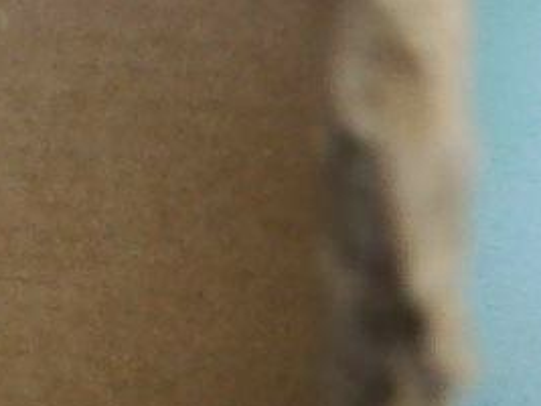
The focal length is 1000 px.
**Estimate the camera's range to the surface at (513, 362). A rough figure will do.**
15in

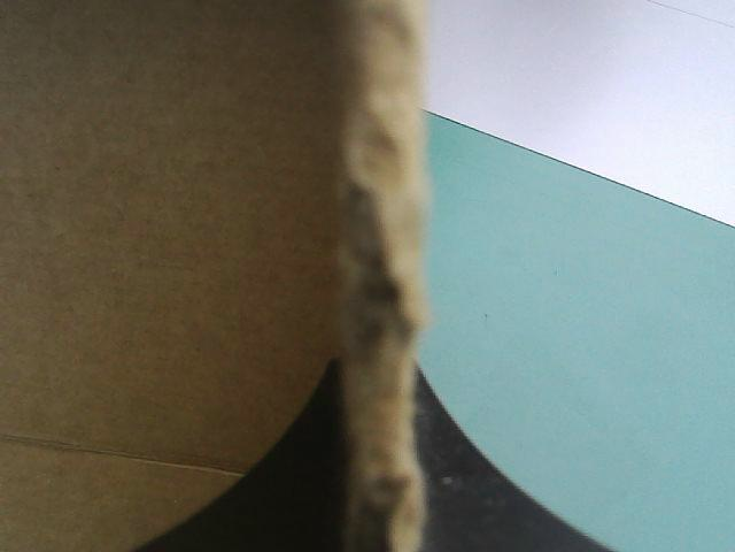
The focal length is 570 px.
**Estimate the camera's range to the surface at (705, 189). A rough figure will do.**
24in

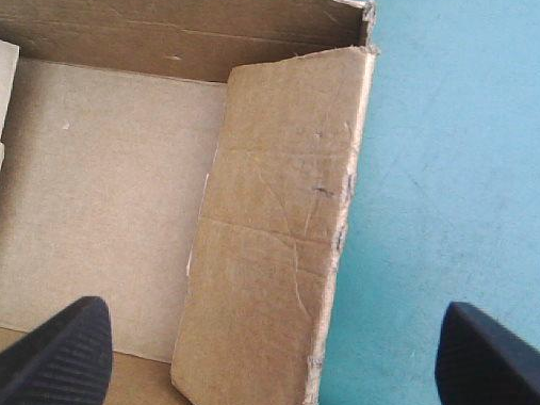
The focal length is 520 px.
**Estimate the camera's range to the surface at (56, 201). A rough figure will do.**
13in

